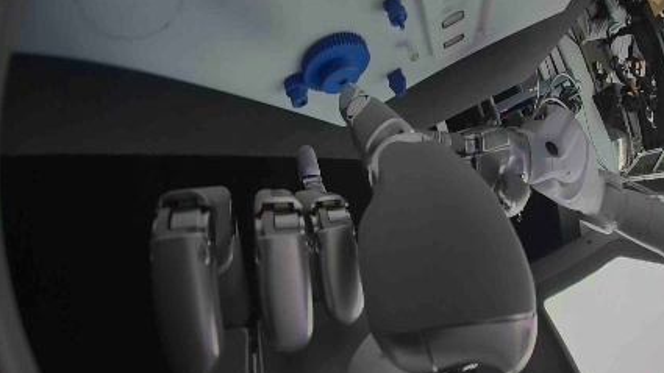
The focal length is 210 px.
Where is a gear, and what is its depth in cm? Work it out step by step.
Position in the image: (332, 61)
Opposite edges: (305, 81), (365, 43)
Size in pixels = √((365 − 305)² + (81 − 43)²) = 71 px
True size ≈ 5.6 cm
Depth = focal length × true size ÷ size in pixels = 210 × 5.6 ÷ 71 = 16.6 cm
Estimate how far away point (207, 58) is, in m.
0.110
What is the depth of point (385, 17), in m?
0.152
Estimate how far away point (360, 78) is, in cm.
22.8
